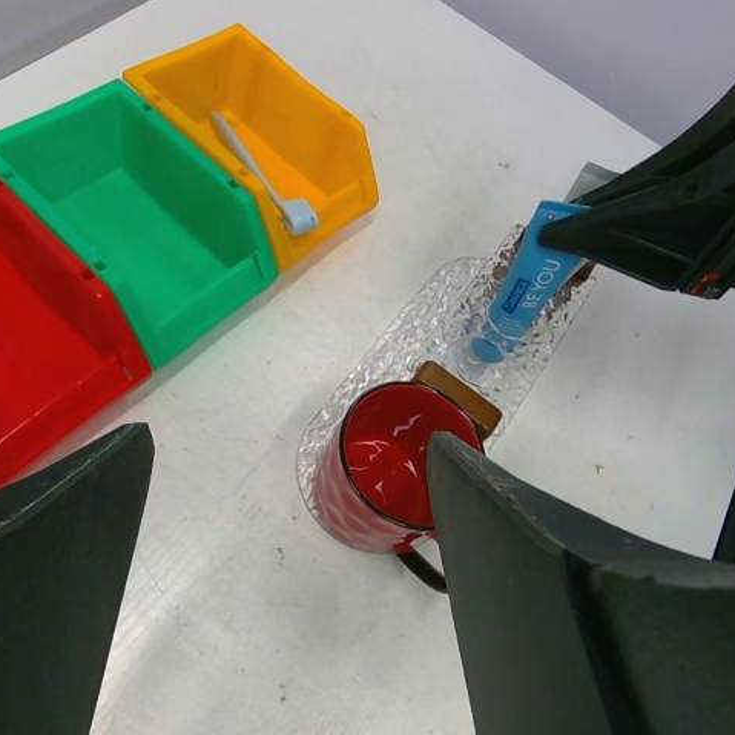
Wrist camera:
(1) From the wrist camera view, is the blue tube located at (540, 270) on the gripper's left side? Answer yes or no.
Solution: No.
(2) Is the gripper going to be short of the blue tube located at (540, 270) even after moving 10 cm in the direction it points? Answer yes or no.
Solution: Yes.
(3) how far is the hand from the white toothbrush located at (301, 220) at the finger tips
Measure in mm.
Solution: 309 mm in a straight line.
